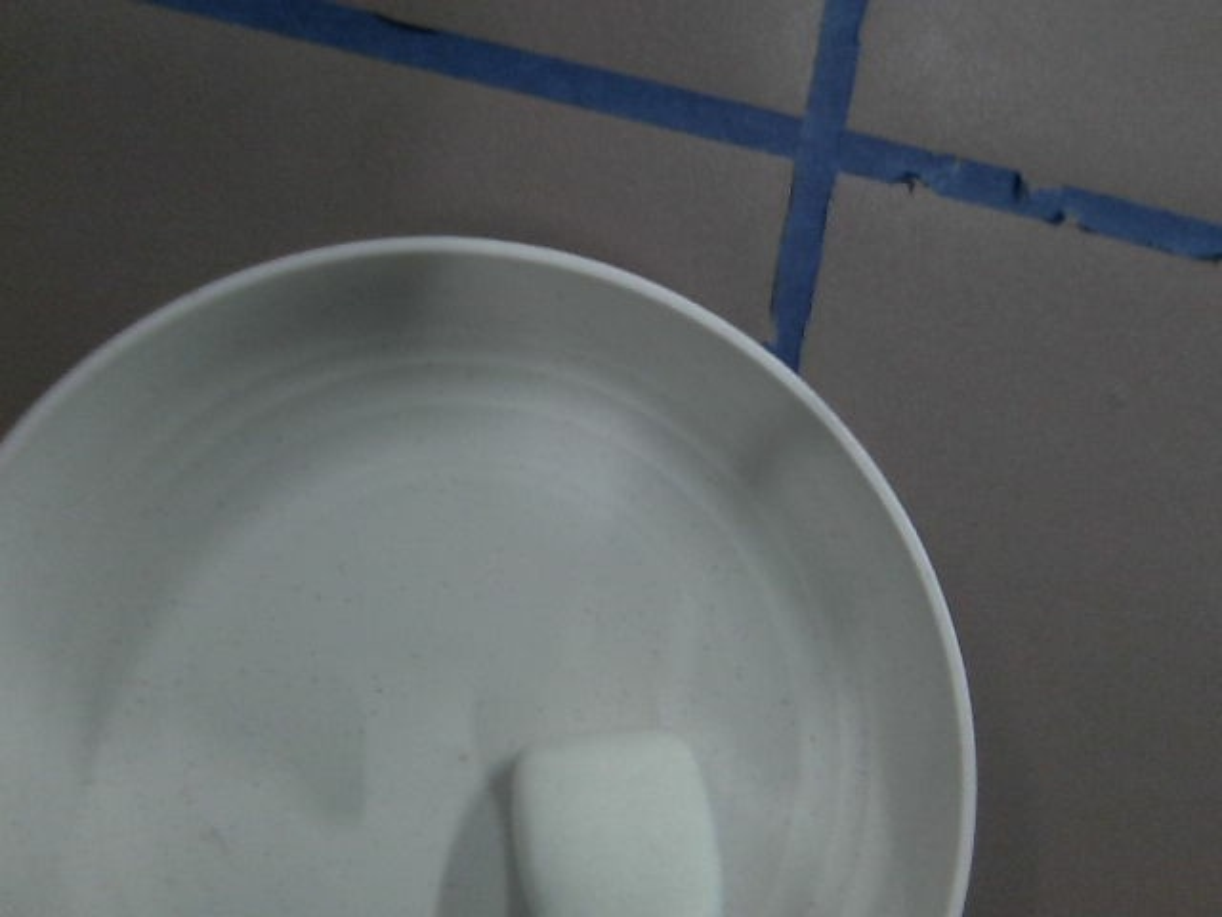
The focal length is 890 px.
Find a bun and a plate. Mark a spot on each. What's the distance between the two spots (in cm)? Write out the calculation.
Bun: at (611, 833), depth ≈ 18.3 cm
Plate: at (384, 554), depth ≈ 18.8 cm
Gap across the image ≈ 7.4 cm
Depth gap = 18.8 - 18.3 = 0.5 cm
Total distance = √(gap across the image² + depth gap²) = √(7.4² + 0.5²) = 7.4 cm
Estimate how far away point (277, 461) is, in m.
0.186
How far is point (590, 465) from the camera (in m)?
0.192
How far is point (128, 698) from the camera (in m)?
0.182
